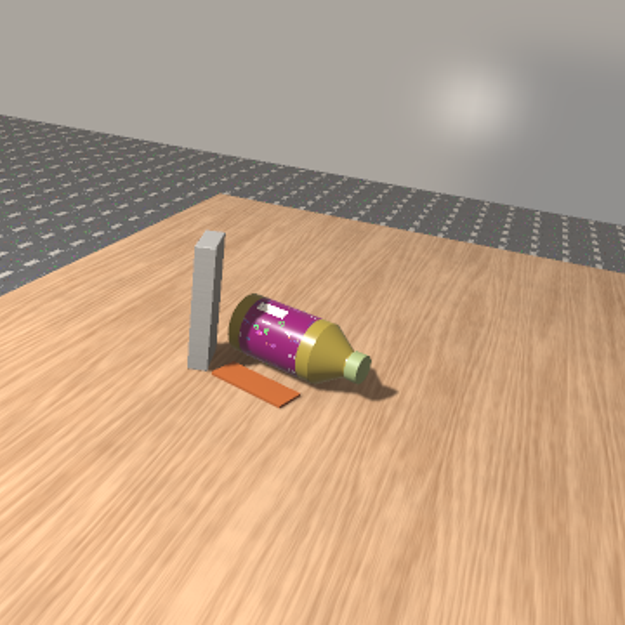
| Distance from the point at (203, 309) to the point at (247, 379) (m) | 0.08 |
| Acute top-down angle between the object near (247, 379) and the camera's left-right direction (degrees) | 35 |
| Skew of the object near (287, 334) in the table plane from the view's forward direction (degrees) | 60 |
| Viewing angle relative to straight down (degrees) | 67 |
